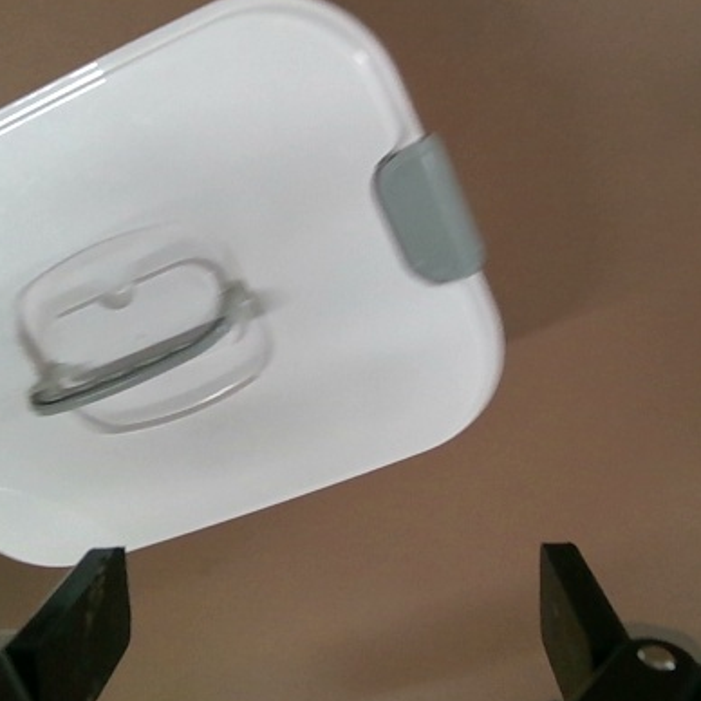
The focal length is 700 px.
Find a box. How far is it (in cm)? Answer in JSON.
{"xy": [215, 177], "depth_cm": 32.1}
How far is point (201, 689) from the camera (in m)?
0.662
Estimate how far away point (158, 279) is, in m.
0.342
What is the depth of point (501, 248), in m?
0.482
